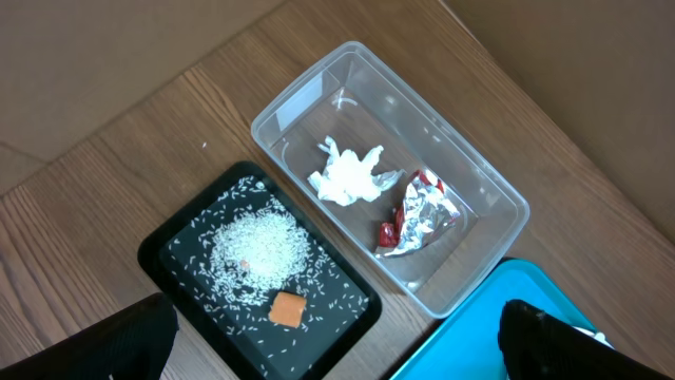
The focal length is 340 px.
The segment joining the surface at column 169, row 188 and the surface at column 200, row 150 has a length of 6.7 centimeters.
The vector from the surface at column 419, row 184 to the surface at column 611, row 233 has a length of 33.8 centimeters.
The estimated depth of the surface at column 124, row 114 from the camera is 48.0 centimeters.
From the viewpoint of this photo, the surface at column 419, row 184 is 45.0 centimeters away.
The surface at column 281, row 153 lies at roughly 49.5 centimeters from the camera.
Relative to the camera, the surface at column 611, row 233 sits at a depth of 52.9 centimeters.
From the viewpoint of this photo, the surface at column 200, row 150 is 48.4 centimeters away.
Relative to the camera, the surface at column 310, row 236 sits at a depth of 47.4 centimeters.
